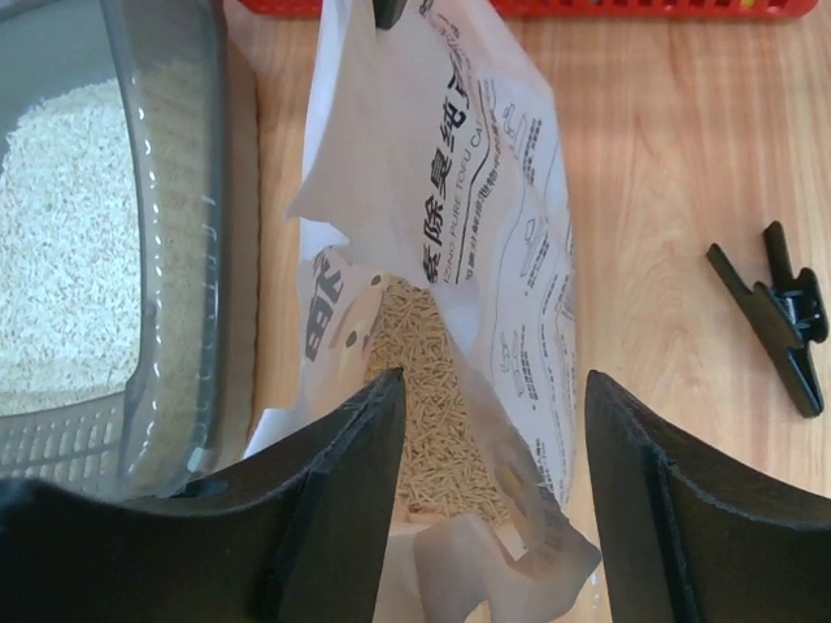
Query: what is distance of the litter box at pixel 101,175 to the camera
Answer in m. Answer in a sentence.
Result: The camera is separated from the litter box at pixel 101,175 by 0.419m.
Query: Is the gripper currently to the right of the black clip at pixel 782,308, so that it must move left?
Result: No.
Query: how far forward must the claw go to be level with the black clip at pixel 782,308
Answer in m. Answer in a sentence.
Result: The black clip at pixel 782,308 lies ahead of the gripper tips, along the gripper axis, by 0.087m.
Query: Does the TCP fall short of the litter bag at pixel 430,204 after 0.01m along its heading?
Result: Yes.
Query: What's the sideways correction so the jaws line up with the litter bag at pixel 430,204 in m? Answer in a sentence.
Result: Seen from the wrist camera, the litter bag at pixel 430,204 is offset from the fingertips by 0.017m left.
